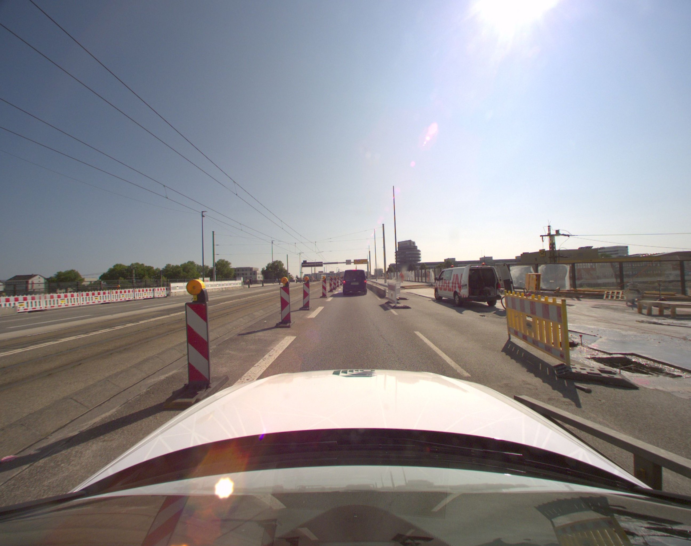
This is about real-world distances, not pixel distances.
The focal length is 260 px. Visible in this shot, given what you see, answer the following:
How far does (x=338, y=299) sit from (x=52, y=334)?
11853mm

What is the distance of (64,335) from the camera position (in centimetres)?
698

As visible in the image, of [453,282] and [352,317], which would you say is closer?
[352,317]

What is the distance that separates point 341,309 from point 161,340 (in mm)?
7060

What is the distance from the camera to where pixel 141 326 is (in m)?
7.70

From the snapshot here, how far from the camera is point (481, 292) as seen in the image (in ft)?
41.3

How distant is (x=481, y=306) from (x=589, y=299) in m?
6.82

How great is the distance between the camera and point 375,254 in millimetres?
60663

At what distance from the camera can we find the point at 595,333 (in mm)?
6690

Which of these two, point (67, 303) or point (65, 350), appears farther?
point (67, 303)

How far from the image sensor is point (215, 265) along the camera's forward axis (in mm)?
43277

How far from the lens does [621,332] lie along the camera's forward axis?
6.83 m

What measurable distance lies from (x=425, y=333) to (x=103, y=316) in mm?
14886

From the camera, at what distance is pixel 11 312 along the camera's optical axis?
1464 cm

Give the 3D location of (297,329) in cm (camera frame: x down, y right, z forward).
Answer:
(162, -150, 737)

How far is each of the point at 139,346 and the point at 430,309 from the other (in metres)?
9.61

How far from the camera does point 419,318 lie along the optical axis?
349 inches

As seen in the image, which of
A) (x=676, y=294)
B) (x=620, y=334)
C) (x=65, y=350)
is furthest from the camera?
(x=676, y=294)

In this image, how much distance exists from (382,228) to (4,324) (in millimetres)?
38622

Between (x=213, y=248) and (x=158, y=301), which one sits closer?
(x=158, y=301)

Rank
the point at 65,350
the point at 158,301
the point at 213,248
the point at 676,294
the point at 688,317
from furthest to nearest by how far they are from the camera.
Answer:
the point at 213,248, the point at 158,301, the point at 676,294, the point at 688,317, the point at 65,350

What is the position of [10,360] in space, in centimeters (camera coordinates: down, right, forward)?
(159, -615, 468)

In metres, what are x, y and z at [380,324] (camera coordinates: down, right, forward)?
(1.58, 0.90, 7.74)
